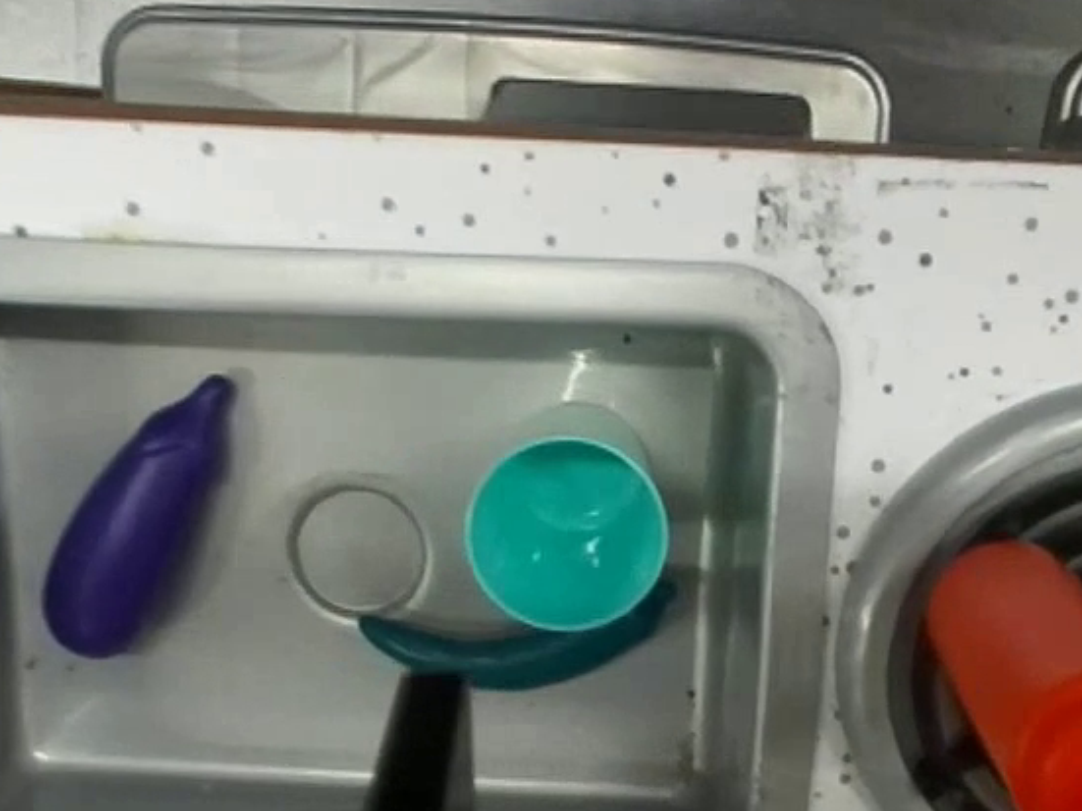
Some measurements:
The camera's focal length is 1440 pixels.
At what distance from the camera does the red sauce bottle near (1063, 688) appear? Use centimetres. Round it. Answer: From the lens, the red sauce bottle near (1063, 688) is about 26 centimetres away.
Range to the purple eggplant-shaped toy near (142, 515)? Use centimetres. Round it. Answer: Relative to the camera, the purple eggplant-shaped toy near (142, 515) sits at a depth of 40 centimetres.
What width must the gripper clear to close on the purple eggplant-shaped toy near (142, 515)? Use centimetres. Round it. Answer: The width across the purple eggplant-shaped toy near (142, 515) works out to 3 centimetres.
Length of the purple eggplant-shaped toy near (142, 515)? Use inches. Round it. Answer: Measured along its longest side, the purple eggplant-shaped toy near (142, 515) is about 3 inches.
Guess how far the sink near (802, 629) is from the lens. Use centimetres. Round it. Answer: Relative to the camera, the sink near (802, 629) sits at a depth of 35 centimetres.
